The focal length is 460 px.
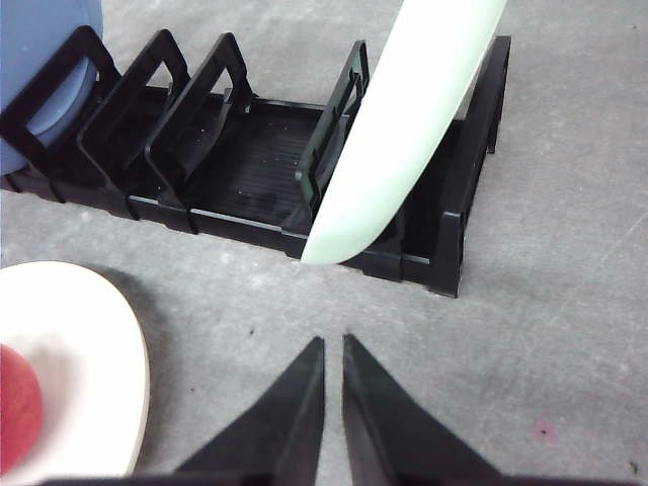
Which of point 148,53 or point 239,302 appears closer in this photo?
point 239,302

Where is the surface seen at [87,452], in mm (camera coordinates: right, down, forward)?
(-130, 111, 243)

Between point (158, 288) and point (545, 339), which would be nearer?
point (545, 339)

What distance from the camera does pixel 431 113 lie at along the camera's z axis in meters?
0.138

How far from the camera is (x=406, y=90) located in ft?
0.420

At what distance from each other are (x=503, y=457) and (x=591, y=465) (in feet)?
0.122

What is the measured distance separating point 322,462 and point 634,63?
32.8 cm

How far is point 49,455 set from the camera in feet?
0.823

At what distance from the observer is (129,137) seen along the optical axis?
0.340m

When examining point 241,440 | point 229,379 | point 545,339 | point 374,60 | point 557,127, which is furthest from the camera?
point 374,60

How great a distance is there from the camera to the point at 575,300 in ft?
0.791

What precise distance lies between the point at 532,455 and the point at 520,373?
0.037 metres

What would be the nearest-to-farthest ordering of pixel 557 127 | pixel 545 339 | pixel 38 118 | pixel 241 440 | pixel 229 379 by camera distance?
1. pixel 241 440
2. pixel 545 339
3. pixel 229 379
4. pixel 557 127
5. pixel 38 118

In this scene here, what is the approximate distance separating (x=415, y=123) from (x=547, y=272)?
15.7cm

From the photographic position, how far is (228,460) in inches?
2.77

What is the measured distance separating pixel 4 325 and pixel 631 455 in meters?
0.367

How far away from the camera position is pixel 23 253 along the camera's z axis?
337mm

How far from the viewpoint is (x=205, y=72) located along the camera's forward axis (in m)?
0.285

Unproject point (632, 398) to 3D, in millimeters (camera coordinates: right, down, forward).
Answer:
(139, 73, 213)

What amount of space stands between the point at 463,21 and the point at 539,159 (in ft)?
0.626

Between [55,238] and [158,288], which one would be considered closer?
[158,288]

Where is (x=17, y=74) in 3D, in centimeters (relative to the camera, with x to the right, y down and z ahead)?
(-20.9, -11.1, 30.3)

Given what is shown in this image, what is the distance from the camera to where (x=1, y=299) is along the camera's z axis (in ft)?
0.985
